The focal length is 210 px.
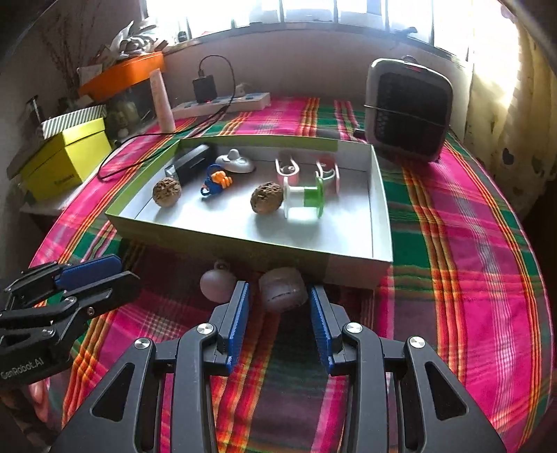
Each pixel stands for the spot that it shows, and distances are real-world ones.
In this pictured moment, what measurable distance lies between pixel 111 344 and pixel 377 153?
13.93 inches

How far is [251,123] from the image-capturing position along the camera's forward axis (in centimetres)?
34.0

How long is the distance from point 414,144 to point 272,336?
0.270 m

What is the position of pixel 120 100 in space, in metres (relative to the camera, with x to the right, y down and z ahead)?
(-0.420, -0.361, 0.377)

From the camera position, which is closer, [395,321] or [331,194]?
[395,321]

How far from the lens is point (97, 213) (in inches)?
8.75

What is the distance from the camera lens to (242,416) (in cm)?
8.8

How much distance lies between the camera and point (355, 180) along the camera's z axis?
210mm

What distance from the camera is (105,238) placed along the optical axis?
18.8 cm

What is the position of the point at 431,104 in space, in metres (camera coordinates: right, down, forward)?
(0.185, -0.154, 0.170)

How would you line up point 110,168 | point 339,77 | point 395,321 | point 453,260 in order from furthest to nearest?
point 339,77 → point 110,168 → point 453,260 → point 395,321

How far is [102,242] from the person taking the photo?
0.185m

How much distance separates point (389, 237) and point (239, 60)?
0.595 meters

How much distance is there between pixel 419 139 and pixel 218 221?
25.8 cm

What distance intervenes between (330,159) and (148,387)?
0.741 feet

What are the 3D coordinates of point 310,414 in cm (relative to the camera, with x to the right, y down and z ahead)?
(1.9, 10.0, 8.7)

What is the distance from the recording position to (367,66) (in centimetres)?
38.7

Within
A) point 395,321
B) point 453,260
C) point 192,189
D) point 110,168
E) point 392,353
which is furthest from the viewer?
point 110,168

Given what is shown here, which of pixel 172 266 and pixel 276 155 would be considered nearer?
pixel 172 266

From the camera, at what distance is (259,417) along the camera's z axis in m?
0.087

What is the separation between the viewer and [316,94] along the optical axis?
1.564 ft

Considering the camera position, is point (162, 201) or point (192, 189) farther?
point (192, 189)

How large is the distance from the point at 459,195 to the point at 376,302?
0.197 meters
